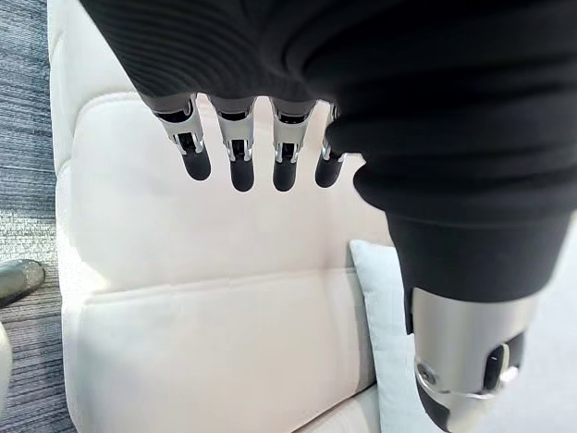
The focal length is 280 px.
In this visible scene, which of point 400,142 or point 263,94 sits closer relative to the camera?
point 400,142

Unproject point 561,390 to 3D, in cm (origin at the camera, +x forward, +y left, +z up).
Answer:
(33.4, -34.9, -22.3)

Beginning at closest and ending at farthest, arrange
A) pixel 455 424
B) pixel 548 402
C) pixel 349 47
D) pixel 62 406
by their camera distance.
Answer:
pixel 349 47 < pixel 455 424 < pixel 548 402 < pixel 62 406

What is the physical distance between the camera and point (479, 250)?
0.176ft

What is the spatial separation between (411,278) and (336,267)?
0.332 m

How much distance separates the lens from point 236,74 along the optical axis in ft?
0.254

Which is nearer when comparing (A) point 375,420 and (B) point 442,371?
(B) point 442,371

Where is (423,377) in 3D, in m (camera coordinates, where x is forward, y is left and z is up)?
(0.076, -0.038, -0.045)

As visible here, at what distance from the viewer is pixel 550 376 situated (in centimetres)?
34.3

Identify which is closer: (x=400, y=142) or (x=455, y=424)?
(x=400, y=142)

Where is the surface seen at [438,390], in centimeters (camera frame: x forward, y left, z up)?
(7.3, -4.0, -4.7)

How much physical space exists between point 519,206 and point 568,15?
2.8cm

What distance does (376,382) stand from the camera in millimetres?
409

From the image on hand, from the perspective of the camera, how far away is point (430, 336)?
6.8 cm

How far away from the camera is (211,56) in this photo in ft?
0.230

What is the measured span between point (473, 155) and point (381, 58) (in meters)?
0.023

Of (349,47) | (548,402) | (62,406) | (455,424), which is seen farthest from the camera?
(62,406)

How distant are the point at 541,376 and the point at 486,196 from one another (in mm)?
475

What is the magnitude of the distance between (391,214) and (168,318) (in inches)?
10.35

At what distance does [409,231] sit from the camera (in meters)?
0.061

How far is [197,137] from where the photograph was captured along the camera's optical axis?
5.64 inches

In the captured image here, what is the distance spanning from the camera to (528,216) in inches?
1.89

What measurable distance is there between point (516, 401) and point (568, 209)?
472 mm
